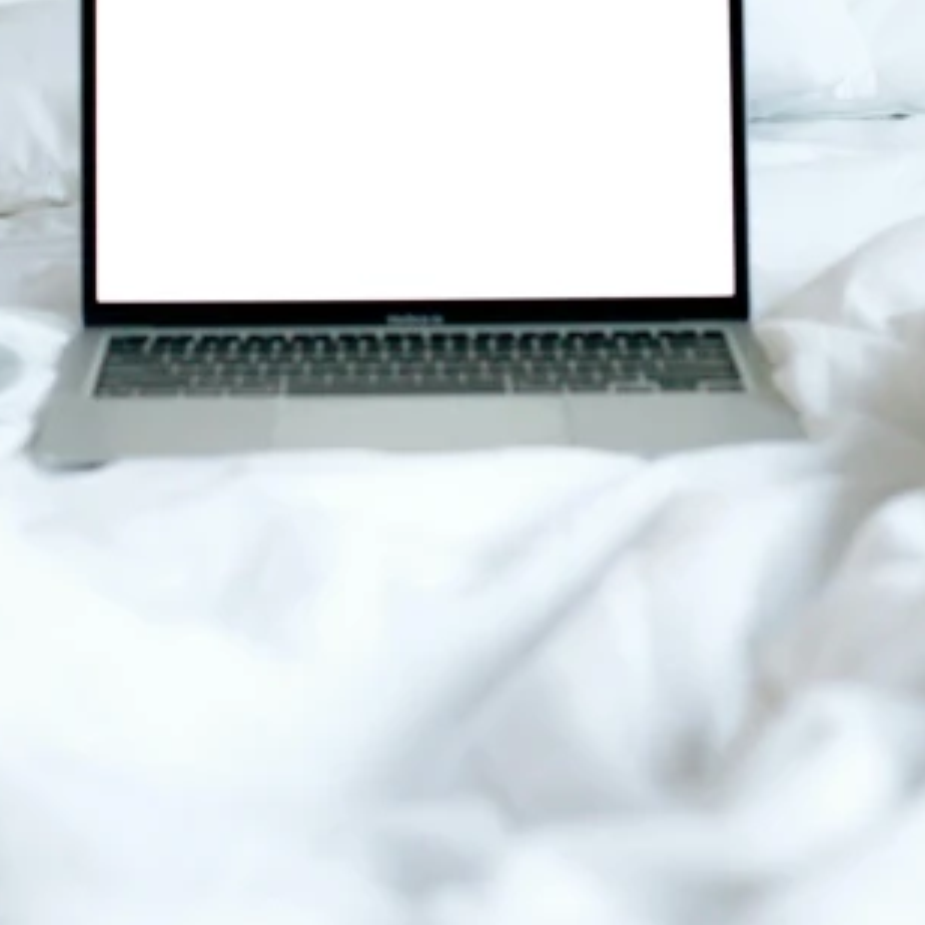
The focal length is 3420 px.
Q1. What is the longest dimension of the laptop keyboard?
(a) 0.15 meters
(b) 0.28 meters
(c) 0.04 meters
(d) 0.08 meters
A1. (b) 0.28 meters

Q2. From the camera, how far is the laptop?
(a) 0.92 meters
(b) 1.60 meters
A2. (b) 1.60 meters

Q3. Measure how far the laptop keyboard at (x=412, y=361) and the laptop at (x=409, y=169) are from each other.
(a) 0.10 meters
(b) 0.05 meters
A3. (a) 0.10 meters

